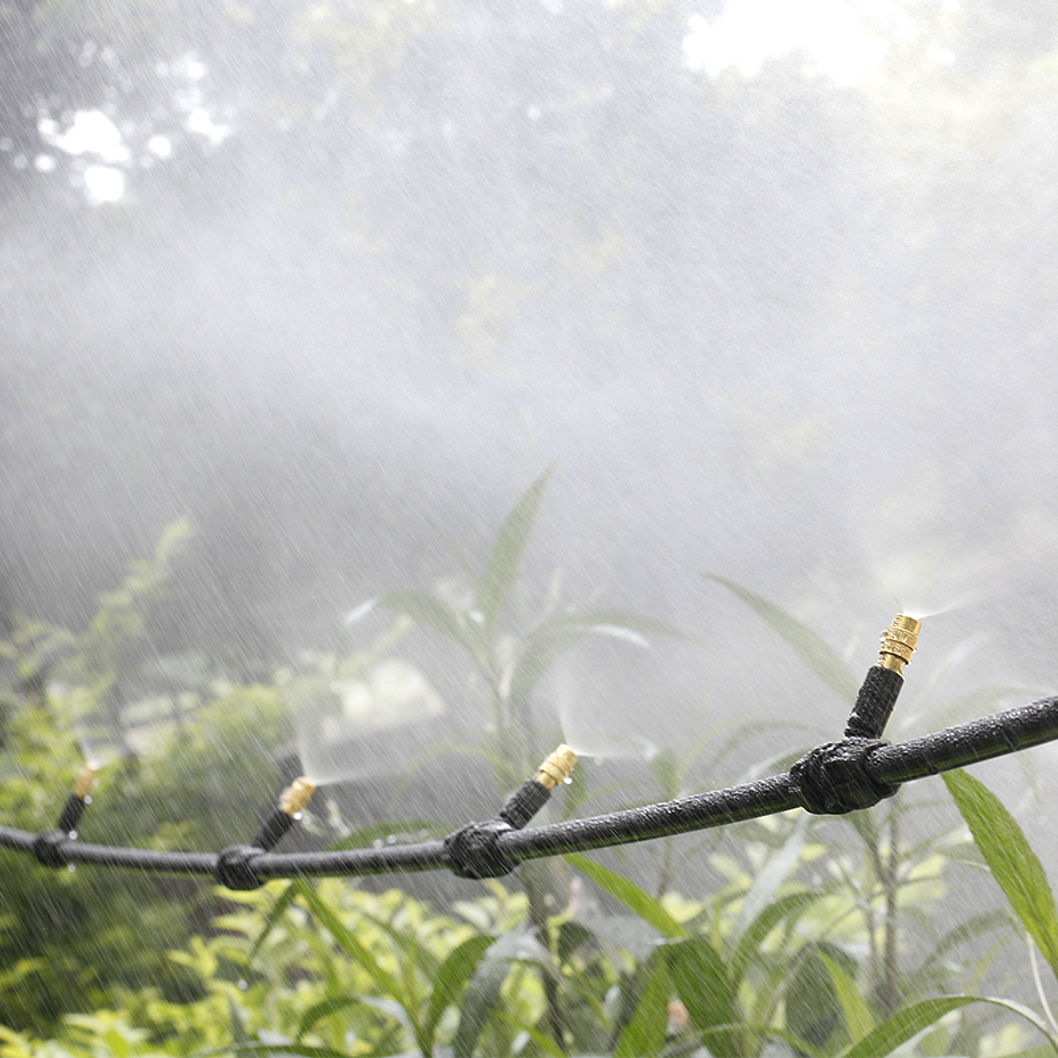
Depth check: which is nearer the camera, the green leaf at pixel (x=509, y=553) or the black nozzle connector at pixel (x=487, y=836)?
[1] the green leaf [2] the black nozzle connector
2
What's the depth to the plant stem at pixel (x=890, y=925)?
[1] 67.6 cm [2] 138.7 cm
1
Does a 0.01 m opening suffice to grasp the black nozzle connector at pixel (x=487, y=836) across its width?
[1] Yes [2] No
2
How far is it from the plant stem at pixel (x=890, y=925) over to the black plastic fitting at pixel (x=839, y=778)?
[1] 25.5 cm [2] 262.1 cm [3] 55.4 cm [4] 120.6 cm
1
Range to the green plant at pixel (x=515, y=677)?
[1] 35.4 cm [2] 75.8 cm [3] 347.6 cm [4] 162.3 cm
2
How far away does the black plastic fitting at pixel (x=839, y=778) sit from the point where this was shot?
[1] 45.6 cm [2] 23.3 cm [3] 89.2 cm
1
